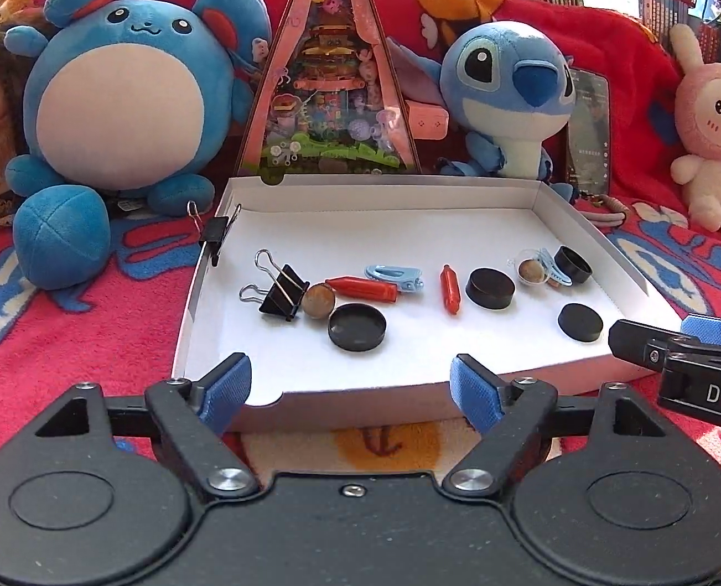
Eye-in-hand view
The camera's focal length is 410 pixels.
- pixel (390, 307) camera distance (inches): 10
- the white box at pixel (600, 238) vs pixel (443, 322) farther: white box at pixel (600, 238)
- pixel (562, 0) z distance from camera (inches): 16
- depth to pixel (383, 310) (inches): 10
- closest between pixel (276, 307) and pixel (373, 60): pixel (276, 307)
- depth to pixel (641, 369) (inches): 8
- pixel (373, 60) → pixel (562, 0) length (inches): 14
